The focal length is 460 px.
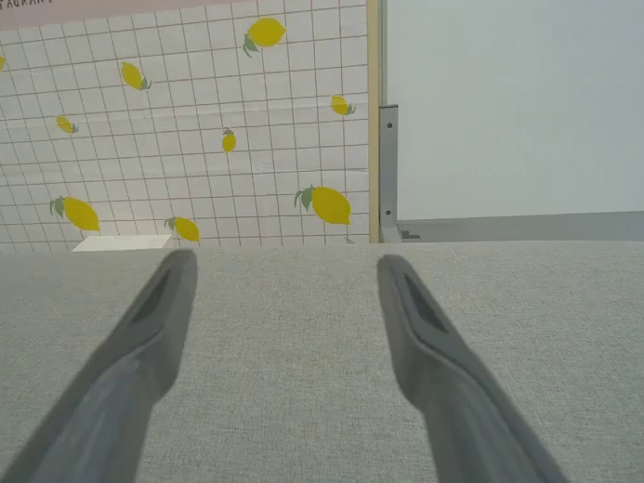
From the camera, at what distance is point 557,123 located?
1077 mm

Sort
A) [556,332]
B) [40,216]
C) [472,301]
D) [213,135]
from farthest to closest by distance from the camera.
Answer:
[40,216] → [213,135] → [472,301] → [556,332]

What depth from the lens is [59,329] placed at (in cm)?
36.3

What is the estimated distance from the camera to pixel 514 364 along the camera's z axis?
31.7 centimetres

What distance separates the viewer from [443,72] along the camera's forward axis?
1.038 m

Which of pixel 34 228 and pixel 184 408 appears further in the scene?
pixel 34 228

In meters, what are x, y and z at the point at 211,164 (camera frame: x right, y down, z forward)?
(-0.235, -0.165, 0.969)

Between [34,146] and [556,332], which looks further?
[34,146]

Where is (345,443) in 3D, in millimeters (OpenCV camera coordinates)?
(13, 112, 263)

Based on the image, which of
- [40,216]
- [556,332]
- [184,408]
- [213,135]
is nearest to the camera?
[184,408]

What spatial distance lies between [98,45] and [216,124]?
28.1 centimetres

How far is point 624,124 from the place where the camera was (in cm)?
107.1

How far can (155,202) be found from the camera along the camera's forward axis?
101.6 cm

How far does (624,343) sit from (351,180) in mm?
680

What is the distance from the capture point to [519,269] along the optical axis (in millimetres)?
433

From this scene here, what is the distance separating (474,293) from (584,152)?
885 mm

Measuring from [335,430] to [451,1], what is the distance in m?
0.966

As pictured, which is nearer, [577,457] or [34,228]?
[577,457]

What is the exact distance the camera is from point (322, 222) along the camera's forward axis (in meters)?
1.017

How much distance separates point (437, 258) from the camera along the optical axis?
45.9 cm

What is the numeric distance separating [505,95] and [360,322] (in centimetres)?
87.8

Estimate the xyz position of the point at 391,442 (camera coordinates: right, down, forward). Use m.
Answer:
(0.038, 0.110, 0.263)

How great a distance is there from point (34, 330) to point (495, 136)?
102.0 cm
